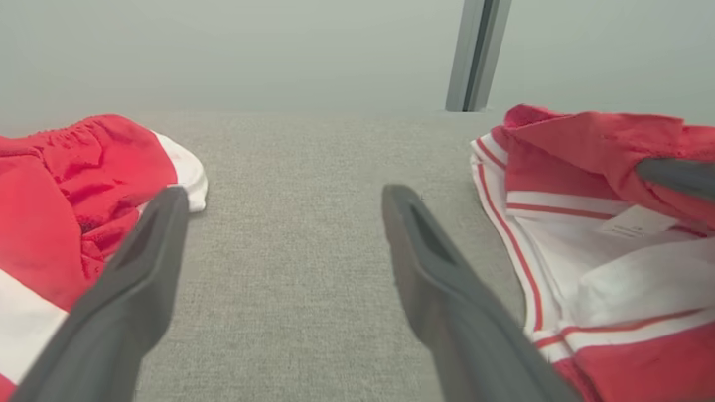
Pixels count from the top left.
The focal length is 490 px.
Does the spot at pixel x=505, y=146 lie farther from the camera than the spot at pixel x=293, y=274? (yes/no) Answer: Yes.
dist the spot at pixel x=293, y=274 to the garment at x=650, y=283, in cm? Answer: Looks like 17.1 centimetres.
Can you tell how far the spot at pixel x=2, y=212 is from the camera, in cm? Answer: Close to 24.5 centimetres.
Figure out the depth difference between the spot at pixel x=227, y=34 and the closer garment at x=650, y=283
I need it in cm. Answer: Roughly 47.8 centimetres farther from the camera.
Estimate the distance from the camera to the spot at pixel x=320, y=373. I need it in cm. Answer: 22.4 centimetres or so.
What's the distance from my viewpoint to the spot at pixel x=609, y=201, in cm? Answer: Looks like 29.2 centimetres.
I need the actual distance from the spot at pixel x=29, y=193 to the spot at pixel x=2, y=212, not the on-screen one. I need it in cm. Answer: Looks like 2.0 centimetres.
